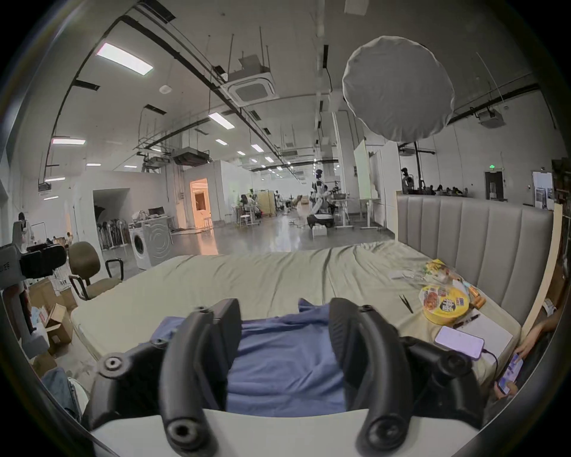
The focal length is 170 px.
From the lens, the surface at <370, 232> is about 3.4 m away.
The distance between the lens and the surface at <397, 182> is 2.4 m.
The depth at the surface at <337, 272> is 0.8 m.
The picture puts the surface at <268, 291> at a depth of 0.7 m.
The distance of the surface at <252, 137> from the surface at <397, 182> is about 6.8 m.
